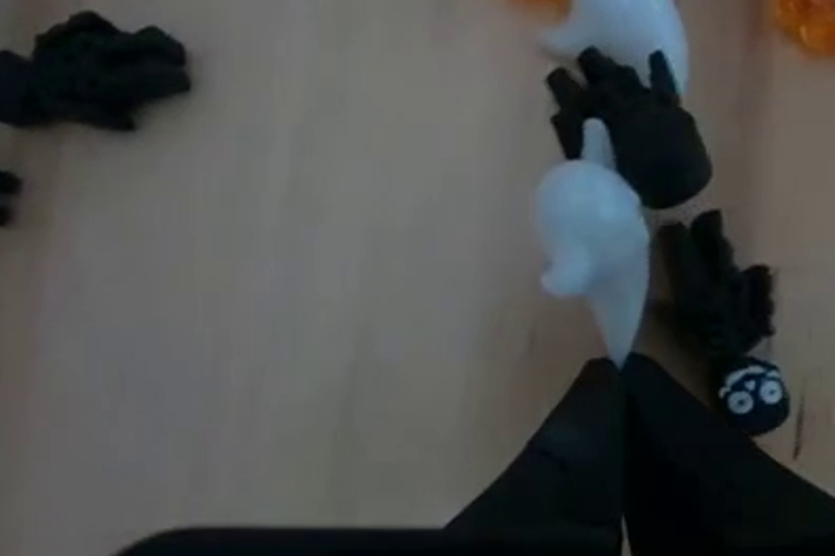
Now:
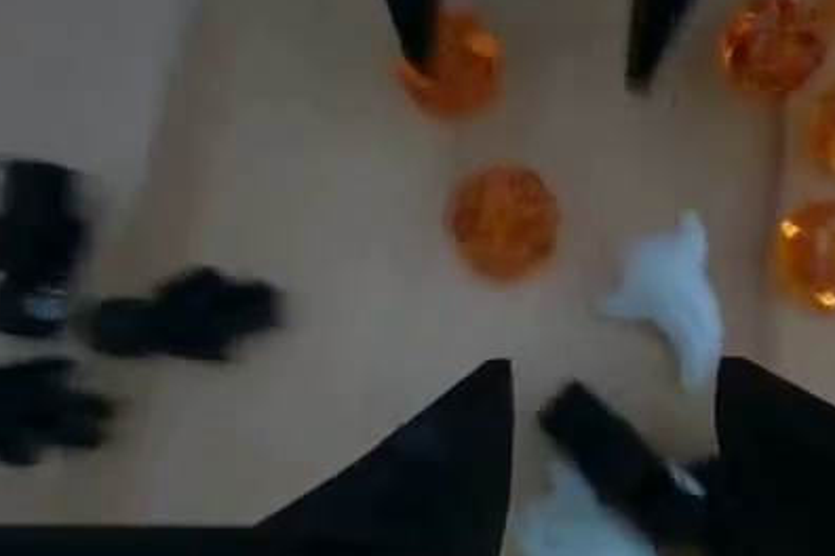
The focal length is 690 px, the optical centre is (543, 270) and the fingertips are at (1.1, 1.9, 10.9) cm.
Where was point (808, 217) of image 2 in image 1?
out of view
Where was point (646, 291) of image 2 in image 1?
[594, 16]
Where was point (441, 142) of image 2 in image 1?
out of view
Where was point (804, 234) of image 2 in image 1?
out of view
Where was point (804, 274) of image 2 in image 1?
out of view
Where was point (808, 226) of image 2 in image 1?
out of view
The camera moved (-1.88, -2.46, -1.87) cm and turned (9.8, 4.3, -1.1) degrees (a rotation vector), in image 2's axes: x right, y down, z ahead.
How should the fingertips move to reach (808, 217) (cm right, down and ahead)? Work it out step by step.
Match in image 1: out of view, so can't triangulate
Estimated depth ≈ 14.3 cm
Right of the camera = (x - centre x) · depth / focal length = (808 - 543) · 14.3 / 690 = 5.5 cm
Down from the camera = (y - centre y) · depth / focal length = (217 - 270) · 14.3 / 690 = -1.1 cm
From the fingertips = (right, down, depth) - fingertips = (5.5, -1.1, 14.3) - (1.1, 1.9, 10.9) = (4.4, -3.0, 3.4) cm
Would the fingertips close on that exact spot? no
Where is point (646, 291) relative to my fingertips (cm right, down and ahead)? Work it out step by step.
Match in image 1: (594, 16)
Lens distortion: small
Without the rotation = (594, 16) rotated by (-9.8, -4.3, 1.1) degrees = (544, 144)
Parallax in y = 144 - 291 = -147 px
Pixels from centre = 144 - 270 = -126 px
Depth = (focal length · move down - pixels from centre · move ahead) / parallax = (690 · (-2.46) - (-126) · (-1.87)) / (-147) = (-1697.4 - 235.62) / (-147) = -1933.02 / (-147) = 13.1 cm
Right of the camera = (x - centre x) · depth / focal length = (646 - 543) · 13.1 / 690 = 2.0 cm
Down from the camera = (y - centre y) · depth / focal length = (291 - 270) · 13.1 / 690 = 0.4 cm
From the fingertips = (right, down, depth) - fingertips = (2.0, 0.4, 13.1) - (1.1, 1.9, 10.9) = (0.9, -1.5, 2.2) cm
Would the fingertips close on that exact spot? no
